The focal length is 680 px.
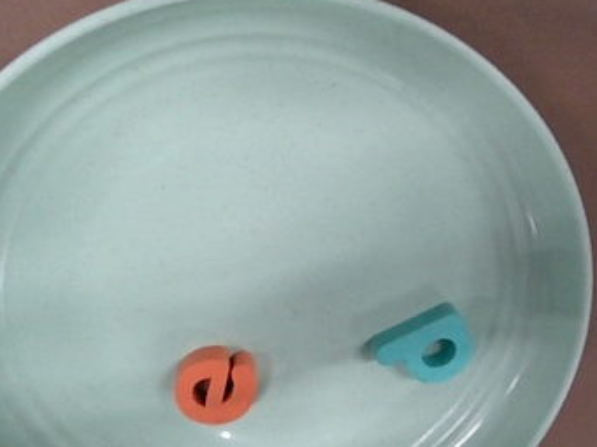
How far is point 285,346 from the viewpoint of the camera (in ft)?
0.735

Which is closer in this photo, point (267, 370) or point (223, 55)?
point (223, 55)

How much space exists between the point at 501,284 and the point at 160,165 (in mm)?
113

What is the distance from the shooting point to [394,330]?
0.733ft

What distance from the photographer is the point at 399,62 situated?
0.613 feet

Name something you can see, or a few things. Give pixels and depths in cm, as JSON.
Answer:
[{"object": "green plate", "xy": [28, 165], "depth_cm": 19.2}]

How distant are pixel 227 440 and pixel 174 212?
0.273 ft

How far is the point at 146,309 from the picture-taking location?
215mm

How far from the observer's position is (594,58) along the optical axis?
20.4 cm

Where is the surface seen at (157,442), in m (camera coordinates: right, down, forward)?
(-0.047, 0.073, 0.230)

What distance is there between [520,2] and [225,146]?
97 mm

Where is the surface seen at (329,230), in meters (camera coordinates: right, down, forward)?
(0.010, 0.002, 0.212)

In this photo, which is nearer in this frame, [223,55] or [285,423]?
[223,55]

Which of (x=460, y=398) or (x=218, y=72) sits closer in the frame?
(x=218, y=72)

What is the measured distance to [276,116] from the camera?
198 mm

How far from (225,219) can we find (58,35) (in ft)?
0.228

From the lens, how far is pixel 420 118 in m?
0.199

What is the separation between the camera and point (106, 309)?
0.700 feet
